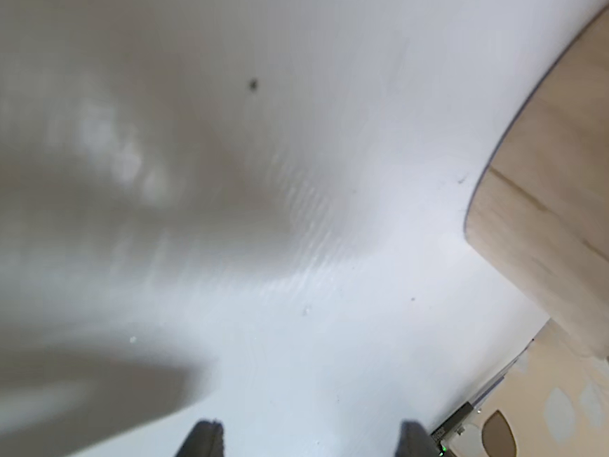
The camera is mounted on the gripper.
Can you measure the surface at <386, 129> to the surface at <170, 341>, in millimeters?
about 52 mm
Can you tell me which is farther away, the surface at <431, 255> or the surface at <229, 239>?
the surface at <431, 255>
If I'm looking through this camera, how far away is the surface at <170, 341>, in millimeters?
about 85 mm
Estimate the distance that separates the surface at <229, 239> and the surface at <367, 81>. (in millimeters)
about 32 mm
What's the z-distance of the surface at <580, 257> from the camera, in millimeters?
about 119 mm
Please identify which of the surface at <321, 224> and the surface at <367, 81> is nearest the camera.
the surface at <367, 81>
